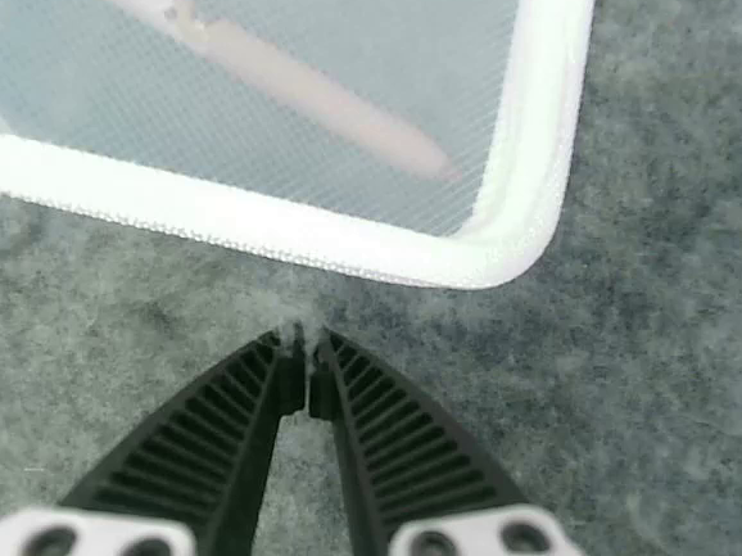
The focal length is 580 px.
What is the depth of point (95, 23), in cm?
14.7
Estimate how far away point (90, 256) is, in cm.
14.1
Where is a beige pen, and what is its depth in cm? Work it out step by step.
Position in the image: (274, 67)
Opposite edges: (227, 71), (249, 32)
Apparent size = √((249 - 227)² + (71 - 32)²) = 45 px
Physical size ≈ 1.1 cm
Distance from the camera = focal length · physical size / apparent size = 580 · 1.1 / 45 = 14.2 cm
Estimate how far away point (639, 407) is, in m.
0.136
